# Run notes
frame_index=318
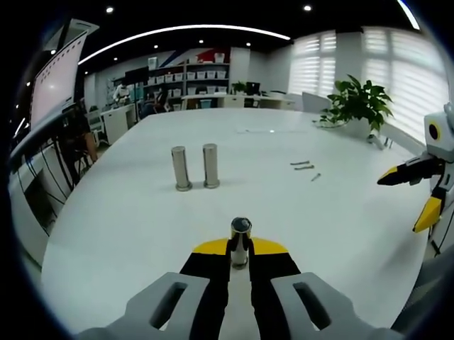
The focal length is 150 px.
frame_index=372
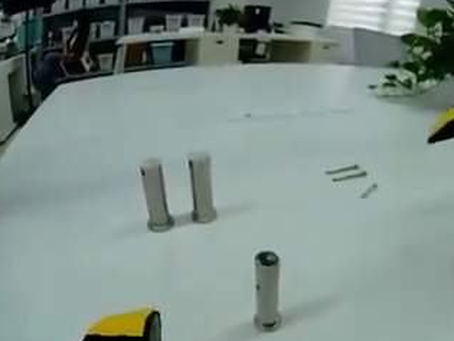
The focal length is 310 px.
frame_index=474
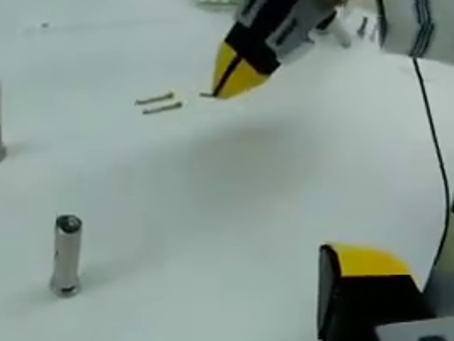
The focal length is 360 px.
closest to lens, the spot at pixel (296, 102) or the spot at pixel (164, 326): the spot at pixel (164, 326)
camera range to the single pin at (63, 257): 16.7 centimeters
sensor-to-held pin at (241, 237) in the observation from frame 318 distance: 9.9 centimeters
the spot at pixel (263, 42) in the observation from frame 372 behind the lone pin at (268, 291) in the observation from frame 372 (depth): 367.5 centimeters
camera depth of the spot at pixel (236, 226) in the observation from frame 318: 9.9 centimeters
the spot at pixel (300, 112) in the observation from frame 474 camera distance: 48.2 centimeters
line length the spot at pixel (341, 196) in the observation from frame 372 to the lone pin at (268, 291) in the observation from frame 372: 19.6 centimeters
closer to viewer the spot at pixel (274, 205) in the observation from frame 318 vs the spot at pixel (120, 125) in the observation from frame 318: the spot at pixel (274, 205) in the observation from frame 318
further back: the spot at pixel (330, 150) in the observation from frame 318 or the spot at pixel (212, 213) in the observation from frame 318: the spot at pixel (330, 150) in the observation from frame 318
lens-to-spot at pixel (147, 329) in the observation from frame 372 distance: 8.6 centimeters
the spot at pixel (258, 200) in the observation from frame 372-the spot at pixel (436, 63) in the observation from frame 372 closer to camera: the spot at pixel (258, 200) in the observation from frame 372
